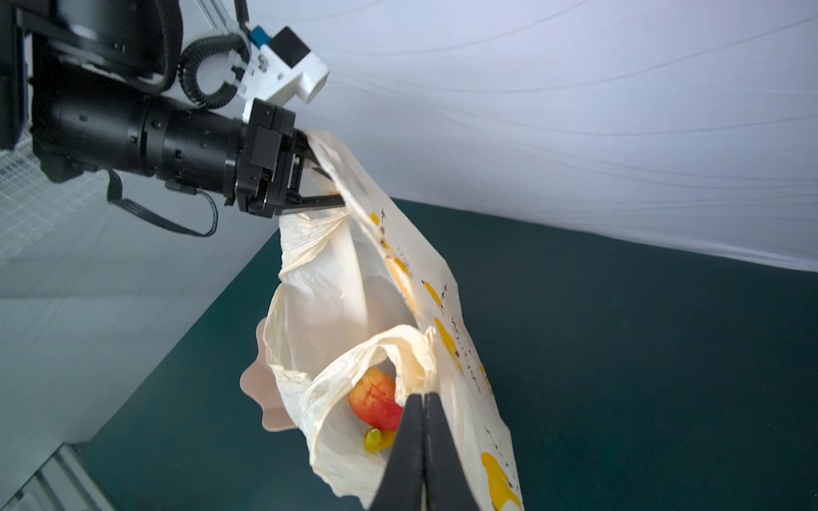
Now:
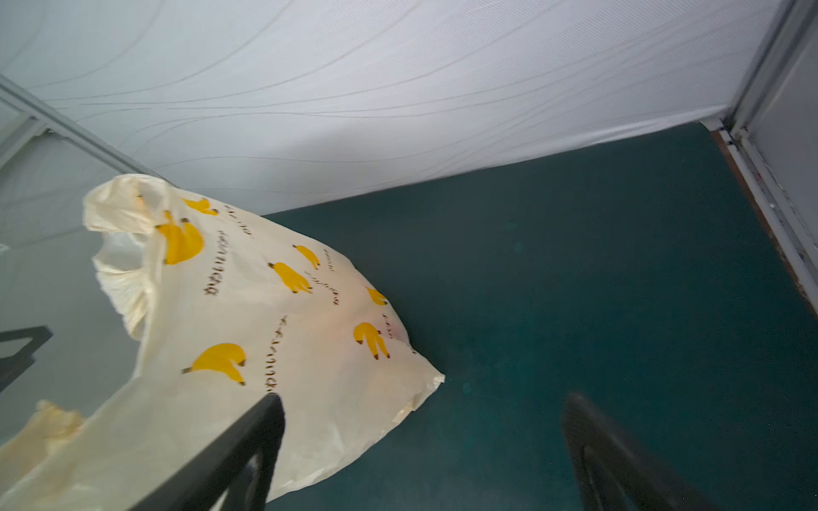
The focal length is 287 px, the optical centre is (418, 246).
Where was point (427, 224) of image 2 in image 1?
[528, 264]
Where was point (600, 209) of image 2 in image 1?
[718, 320]
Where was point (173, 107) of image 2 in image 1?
[344, 72]
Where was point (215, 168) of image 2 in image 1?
[342, 134]
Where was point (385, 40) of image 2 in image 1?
[577, 93]
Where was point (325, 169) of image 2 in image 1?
[441, 175]
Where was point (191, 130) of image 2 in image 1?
[345, 97]
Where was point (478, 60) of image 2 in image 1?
[651, 142]
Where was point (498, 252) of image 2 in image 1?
[600, 319]
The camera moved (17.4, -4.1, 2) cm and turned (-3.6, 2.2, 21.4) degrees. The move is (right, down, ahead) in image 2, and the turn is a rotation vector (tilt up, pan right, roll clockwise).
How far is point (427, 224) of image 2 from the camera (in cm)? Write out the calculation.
Match in image 1: (528, 264)
Lens distortion: small
Corrected for the turn = (528, 264) rotated by (3.6, -2.2, -21.4) degrees = (512, 207)
Shift in x = 512 - 427 = 85 px
Pixels from centre = 512 - 418 = 94 px
Depth = (focal length * move right - pixels from centre * move ahead) / shift = (287 * 17.4 - 94 * 2) / 85 = (4993.8 - 188) / 85 = 4805.8 / 85 = 56.5 cm
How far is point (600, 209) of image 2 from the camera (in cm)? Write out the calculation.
Match in image 1: (718, 320)
Lens distortion: small
Corrected for the turn = (718, 320) rotated by (3.6, -2.2, -21.4) degrees = (698, 192)
Shift in x = 698 - 600 = 98 px
Pixels from centre = 698 - 418 = 280 px
Depth = (focal length * move right - pixels from centre * move ahead) / shift = (287 * 17.4 - 280 * 2) / 98 = (4993.8 - 560) / 98 = 4433.8 / 98 = 45.2 cm
